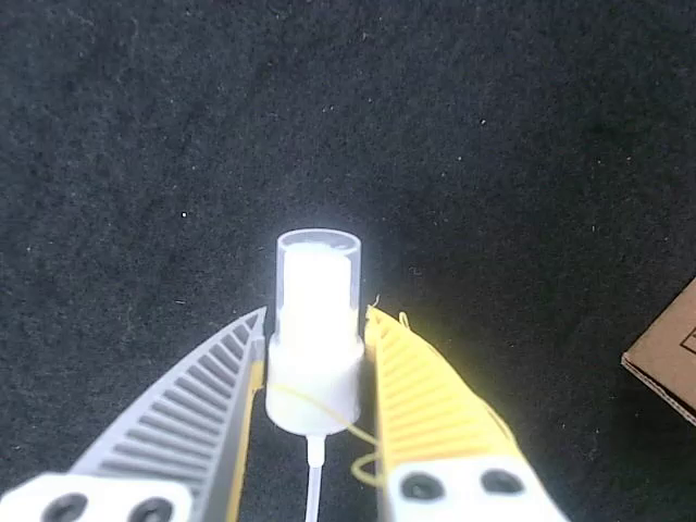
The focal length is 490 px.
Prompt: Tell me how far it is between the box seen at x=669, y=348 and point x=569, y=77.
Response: About 9.0 centimeters.

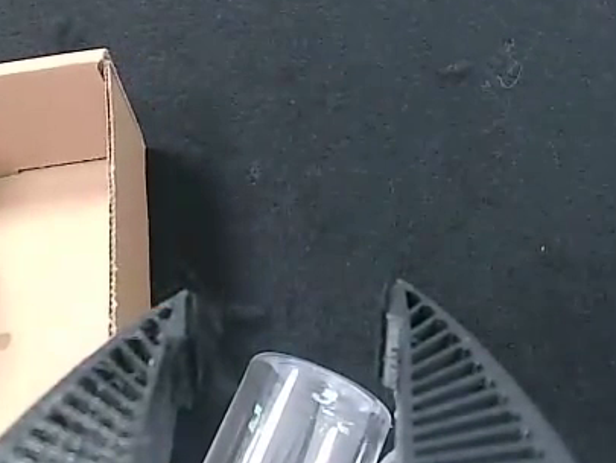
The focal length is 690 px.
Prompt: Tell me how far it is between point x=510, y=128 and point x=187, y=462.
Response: About 15.9 centimeters.

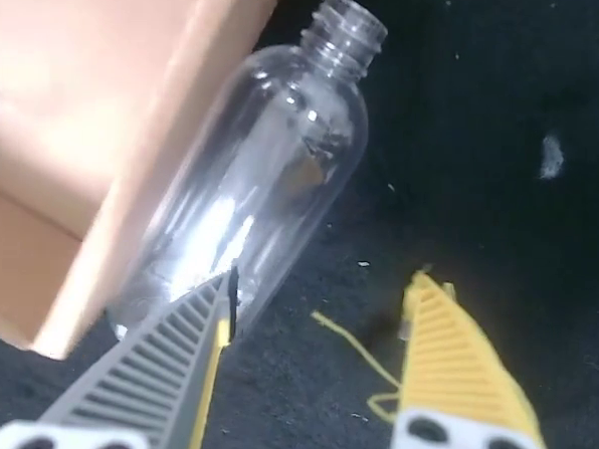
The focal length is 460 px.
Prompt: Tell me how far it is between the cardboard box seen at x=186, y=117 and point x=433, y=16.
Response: About 8.2 centimeters.

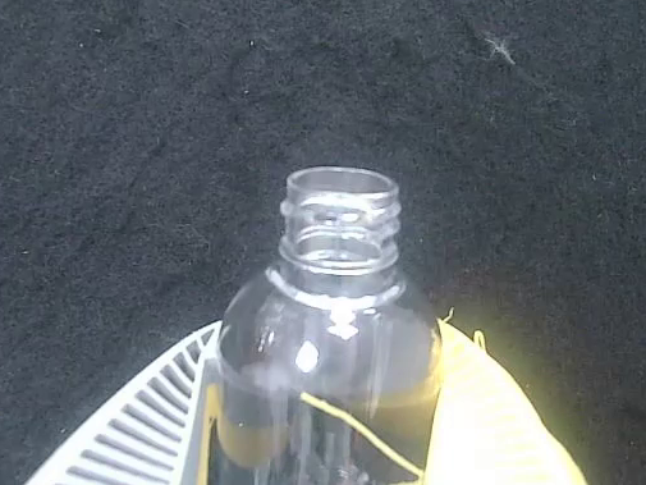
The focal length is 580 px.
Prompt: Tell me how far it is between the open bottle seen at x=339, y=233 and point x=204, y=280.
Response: About 8.3 centimeters.

